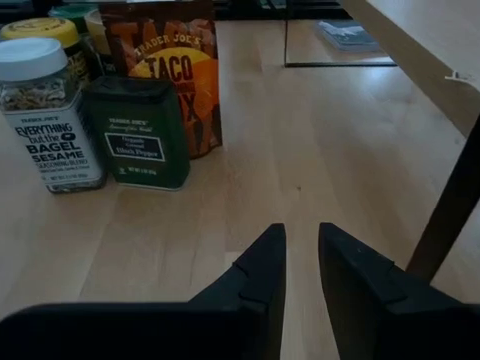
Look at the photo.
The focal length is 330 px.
The gripper backs away from the packet by moving to the right.
The correct sideways move for the gripper to avoid the white-lidded jar is to the right.
Vertical direction of the white-lidded jar from the packet in the frame: down
